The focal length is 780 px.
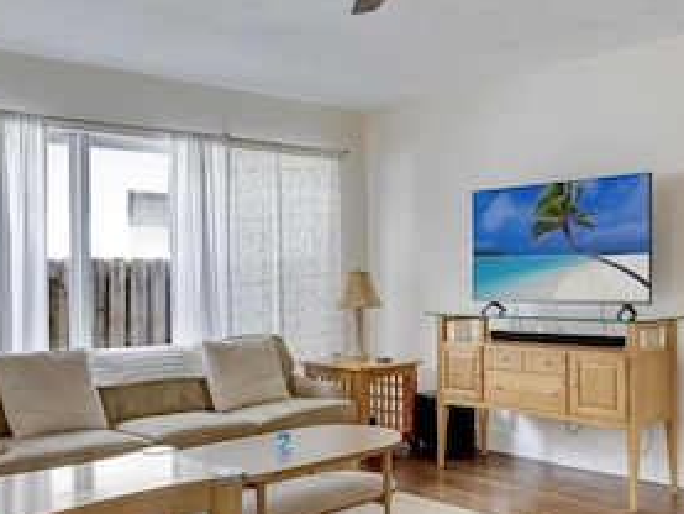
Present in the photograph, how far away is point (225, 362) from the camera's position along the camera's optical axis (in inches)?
195

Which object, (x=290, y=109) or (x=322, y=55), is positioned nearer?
(x=322, y=55)

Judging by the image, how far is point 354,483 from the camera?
3.65m

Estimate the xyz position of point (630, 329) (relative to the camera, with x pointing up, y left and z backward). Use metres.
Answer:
(-0.40, -1.58, -4.10)

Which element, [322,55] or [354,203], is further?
[354,203]

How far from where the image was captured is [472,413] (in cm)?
553

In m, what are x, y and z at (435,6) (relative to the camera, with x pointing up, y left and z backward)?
(1.27, -0.49, -3.96)

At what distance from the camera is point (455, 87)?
18.8 ft

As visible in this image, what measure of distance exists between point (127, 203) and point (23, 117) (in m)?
0.84

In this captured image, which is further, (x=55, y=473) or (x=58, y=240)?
(x=58, y=240)

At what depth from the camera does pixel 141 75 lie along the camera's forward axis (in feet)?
17.5

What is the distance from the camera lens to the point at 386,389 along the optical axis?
5.65 meters

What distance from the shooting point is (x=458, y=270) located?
5727 millimetres

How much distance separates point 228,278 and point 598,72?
2852 millimetres

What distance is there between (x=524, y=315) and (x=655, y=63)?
1782 mm

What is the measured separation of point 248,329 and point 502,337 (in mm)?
1870

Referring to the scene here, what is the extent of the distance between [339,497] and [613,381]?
5.45 feet

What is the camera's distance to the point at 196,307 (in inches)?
214

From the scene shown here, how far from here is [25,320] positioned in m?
4.76

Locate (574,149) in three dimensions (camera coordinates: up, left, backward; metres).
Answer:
(0.70, -1.53, -5.00)

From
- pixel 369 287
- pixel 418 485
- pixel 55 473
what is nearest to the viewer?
pixel 55 473

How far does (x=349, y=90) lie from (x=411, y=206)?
1.02 metres

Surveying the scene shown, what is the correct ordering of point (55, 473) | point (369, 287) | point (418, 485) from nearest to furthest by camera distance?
point (55, 473) < point (418, 485) < point (369, 287)
